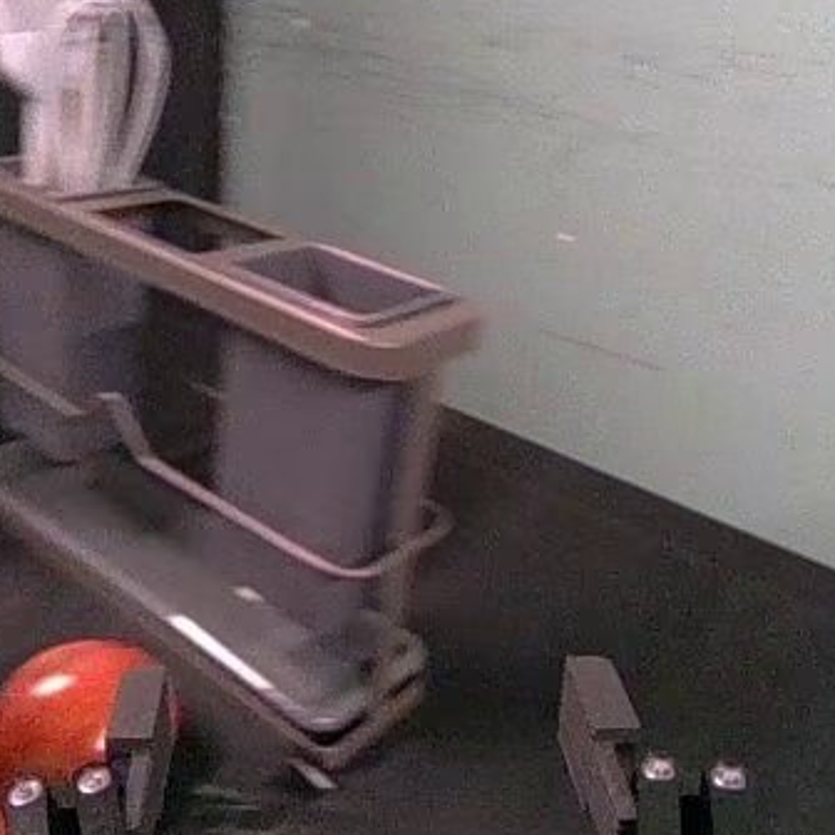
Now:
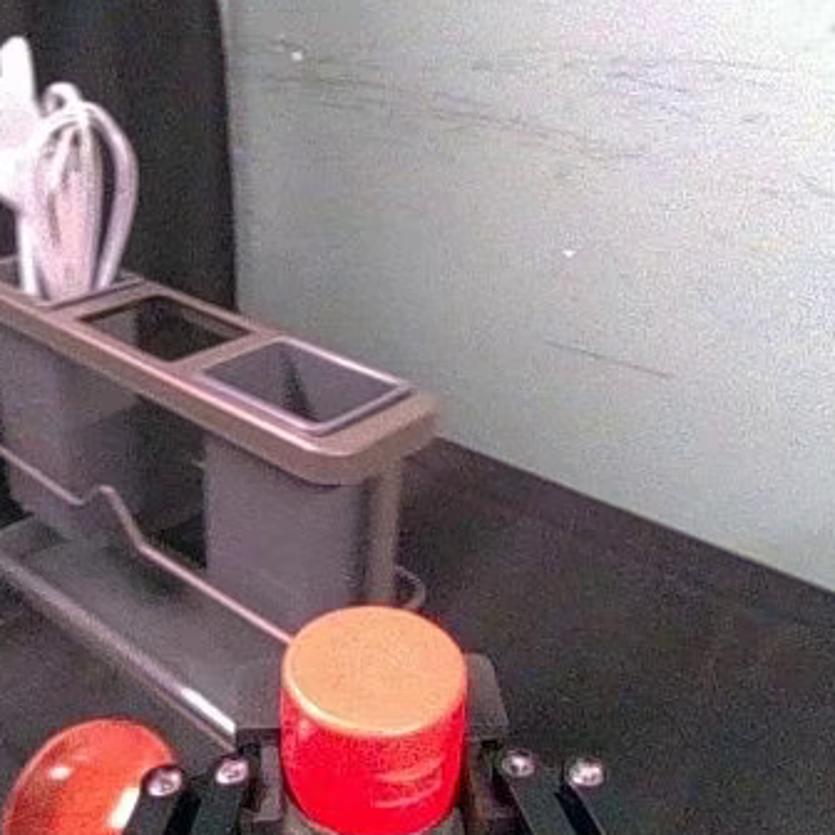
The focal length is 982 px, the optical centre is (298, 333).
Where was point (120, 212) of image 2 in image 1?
[144, 111]
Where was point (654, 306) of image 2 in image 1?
[650, 296]
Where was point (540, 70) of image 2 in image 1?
[552, 49]
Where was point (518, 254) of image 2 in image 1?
[514, 237]
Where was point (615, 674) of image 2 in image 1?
[624, 635]
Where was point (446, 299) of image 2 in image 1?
[436, 280]
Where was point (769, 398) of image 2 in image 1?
[759, 395]
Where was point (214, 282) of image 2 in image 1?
hidden
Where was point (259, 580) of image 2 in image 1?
[275, 494]
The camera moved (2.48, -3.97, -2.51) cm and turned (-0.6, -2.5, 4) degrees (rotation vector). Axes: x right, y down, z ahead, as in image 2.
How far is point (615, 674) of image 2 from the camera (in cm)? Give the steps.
In image 1: (624, 635)
Lens distortion: small
Without the rotation = (624, 635) rotated by (0.6, 2.5, -4) degrees = (692, 603)
Parallax in x = 692 - 615 = 77 px
Pixels from centre = 692 - 298 = 394 px
Depth = (focal length * move right - pixels from centre * move ahead) / parallax = (982 * 2.48 - 394 * (-2.51)) / 77 = (2435.36 - (-988.94)) / 77 = 3424.3 / 77 = 44.5 cm
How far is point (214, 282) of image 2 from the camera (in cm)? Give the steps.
In image 1: hidden, so can't triangulate
Depth by eye ~ 112.1 cm
